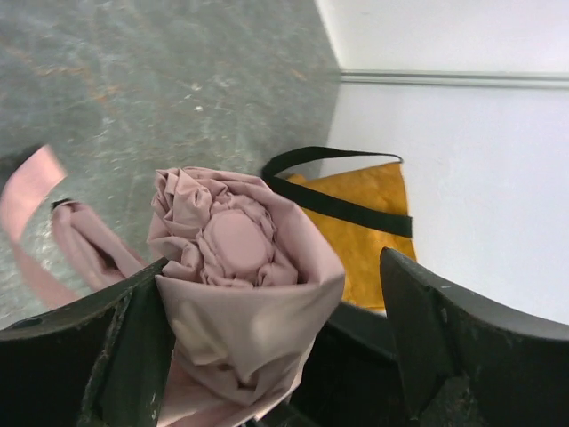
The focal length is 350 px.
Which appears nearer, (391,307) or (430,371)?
(430,371)

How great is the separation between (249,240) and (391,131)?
86.1cm

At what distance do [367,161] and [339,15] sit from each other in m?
0.344

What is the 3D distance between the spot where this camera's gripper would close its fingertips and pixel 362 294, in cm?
42.0

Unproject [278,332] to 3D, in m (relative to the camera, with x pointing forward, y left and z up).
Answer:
(0.100, 0.003, -0.034)

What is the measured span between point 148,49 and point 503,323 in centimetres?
36.7

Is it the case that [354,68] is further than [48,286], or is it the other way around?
[354,68]

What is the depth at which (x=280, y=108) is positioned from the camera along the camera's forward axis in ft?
2.034

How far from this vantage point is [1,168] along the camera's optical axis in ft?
0.781

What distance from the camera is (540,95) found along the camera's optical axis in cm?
79.2

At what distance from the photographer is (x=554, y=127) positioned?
770 millimetres

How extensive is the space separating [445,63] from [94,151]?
81.5 centimetres

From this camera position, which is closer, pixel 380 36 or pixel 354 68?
pixel 380 36

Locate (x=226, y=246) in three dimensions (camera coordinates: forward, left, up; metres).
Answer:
(0.112, 0.020, -0.010)

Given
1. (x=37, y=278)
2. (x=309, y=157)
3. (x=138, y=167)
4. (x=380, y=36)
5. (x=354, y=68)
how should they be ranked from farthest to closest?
(x=354, y=68), (x=380, y=36), (x=309, y=157), (x=138, y=167), (x=37, y=278)

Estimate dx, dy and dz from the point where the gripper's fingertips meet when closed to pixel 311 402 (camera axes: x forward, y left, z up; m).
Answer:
(0.026, -0.013, -0.075)

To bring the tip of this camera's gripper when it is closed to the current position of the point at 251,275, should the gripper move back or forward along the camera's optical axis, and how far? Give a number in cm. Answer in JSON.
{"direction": "back", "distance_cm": 4.0}

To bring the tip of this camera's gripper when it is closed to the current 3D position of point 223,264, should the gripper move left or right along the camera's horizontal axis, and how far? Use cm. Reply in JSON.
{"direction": "left", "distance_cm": 1.9}

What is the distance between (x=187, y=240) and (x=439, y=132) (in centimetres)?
86.7

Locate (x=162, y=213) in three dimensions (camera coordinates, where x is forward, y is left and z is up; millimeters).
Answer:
(126, 46, 1)

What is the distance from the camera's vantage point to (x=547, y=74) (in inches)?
30.53

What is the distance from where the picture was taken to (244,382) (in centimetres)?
11.0

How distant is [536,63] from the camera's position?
759mm

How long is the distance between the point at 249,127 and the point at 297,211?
44.9 cm

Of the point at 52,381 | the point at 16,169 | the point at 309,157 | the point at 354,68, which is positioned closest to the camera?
the point at 52,381

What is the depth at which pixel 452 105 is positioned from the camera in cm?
85.6

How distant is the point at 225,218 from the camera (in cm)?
11.7
